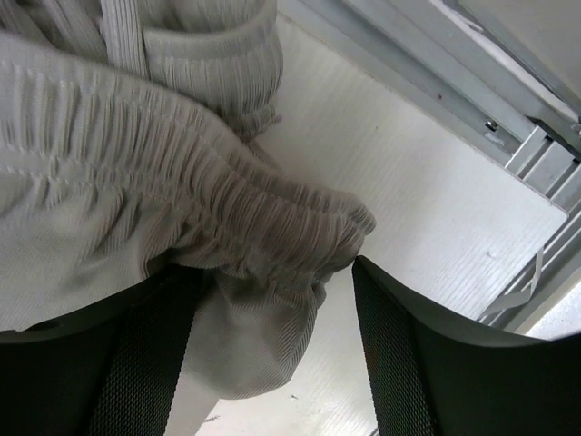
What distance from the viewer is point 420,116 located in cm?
15.5

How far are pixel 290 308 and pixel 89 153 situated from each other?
0.291 feet

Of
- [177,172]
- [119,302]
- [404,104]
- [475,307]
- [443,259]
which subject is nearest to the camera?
[119,302]

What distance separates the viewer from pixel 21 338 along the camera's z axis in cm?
6.4

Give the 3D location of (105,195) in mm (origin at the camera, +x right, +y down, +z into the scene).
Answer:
(-62, -9, 118)

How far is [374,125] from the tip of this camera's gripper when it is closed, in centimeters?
7.2

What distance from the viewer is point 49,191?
0.375ft

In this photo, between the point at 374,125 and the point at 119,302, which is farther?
the point at 374,125

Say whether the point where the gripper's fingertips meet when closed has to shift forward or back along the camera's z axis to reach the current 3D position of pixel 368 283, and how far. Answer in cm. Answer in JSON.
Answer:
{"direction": "back", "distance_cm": 2.2}

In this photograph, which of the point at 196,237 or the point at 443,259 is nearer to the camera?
the point at 196,237

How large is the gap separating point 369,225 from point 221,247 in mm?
59

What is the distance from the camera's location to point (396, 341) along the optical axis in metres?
0.093

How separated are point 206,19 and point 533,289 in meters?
0.257

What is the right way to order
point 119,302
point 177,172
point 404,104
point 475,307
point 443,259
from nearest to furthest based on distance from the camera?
point 119,302
point 177,172
point 404,104
point 443,259
point 475,307

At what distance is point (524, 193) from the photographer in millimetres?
189

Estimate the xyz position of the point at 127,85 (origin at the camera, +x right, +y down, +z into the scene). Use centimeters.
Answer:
(-4.9, -4.2, 10.6)

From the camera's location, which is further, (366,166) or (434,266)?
(434,266)

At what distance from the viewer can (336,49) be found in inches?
5.27

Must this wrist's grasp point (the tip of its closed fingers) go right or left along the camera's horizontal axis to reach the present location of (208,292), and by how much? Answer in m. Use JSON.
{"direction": "left", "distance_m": 0.028}

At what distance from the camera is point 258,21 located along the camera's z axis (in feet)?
0.374

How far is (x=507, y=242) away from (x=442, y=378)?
17.0 centimetres

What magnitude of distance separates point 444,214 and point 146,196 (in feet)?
0.470

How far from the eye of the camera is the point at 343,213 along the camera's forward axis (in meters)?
0.131

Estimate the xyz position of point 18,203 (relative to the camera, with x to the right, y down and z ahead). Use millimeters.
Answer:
(-89, -7, 115)

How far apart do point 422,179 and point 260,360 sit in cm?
11.1

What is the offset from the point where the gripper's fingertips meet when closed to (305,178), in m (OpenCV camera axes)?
(0.013, -0.036, 0.007)

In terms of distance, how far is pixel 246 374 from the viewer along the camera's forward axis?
150mm
